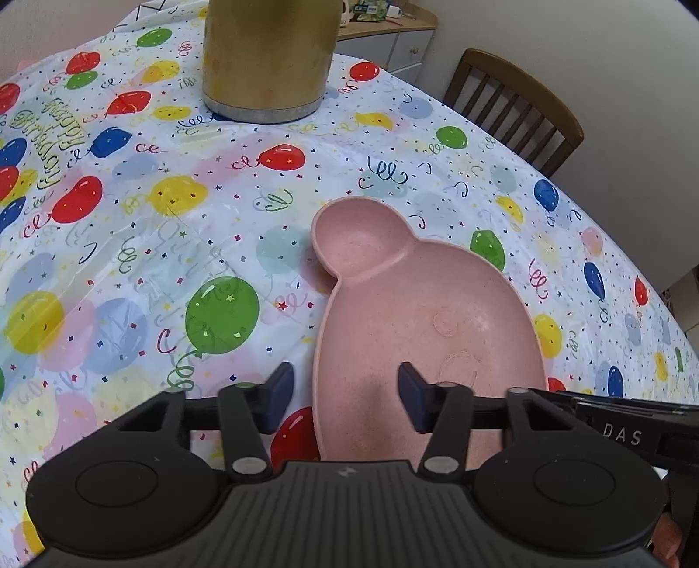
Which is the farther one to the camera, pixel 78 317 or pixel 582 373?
pixel 582 373

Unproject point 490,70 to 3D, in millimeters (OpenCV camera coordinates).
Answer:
(441, -674, 757)

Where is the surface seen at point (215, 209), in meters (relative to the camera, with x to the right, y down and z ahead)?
(-0.095, -0.060, 0.220)

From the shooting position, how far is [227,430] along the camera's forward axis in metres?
0.07

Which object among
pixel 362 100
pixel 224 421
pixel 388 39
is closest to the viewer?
pixel 224 421

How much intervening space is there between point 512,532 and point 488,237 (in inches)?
11.10

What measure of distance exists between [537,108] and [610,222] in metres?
0.50

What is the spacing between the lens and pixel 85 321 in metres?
0.16

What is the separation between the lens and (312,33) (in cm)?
23.2

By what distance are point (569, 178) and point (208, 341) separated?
1.17 meters

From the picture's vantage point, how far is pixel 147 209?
0.666ft

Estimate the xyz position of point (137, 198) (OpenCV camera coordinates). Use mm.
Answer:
(-157, -70, 204)

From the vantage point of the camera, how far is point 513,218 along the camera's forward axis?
311 mm

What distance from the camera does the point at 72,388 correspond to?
138mm

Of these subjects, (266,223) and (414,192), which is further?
(414,192)

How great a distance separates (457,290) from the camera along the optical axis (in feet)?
0.71

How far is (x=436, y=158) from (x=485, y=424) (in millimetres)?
303

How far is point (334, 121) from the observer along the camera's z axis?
0.32 m

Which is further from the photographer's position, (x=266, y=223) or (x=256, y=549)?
(x=266, y=223)

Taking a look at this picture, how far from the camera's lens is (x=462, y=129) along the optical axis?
0.37 metres

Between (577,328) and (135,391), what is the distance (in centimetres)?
36.6

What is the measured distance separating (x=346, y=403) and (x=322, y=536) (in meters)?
0.13

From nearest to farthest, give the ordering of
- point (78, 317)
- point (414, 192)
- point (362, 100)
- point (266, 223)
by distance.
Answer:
point (78, 317), point (266, 223), point (414, 192), point (362, 100)
